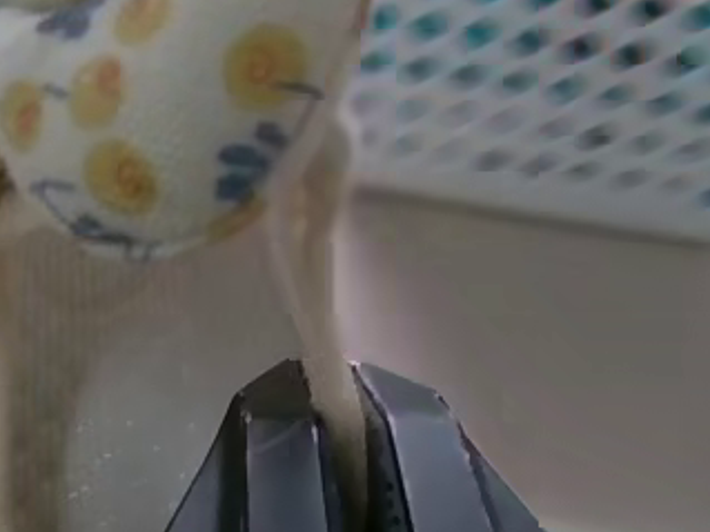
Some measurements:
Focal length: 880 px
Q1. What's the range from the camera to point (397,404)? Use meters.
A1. 0.077 m

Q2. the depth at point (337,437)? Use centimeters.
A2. 7.7 cm

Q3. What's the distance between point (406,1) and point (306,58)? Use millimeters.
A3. 205 mm

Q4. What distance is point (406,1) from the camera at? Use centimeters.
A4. 26.2 cm

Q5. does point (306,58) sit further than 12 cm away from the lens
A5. no

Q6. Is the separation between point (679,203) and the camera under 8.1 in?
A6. no

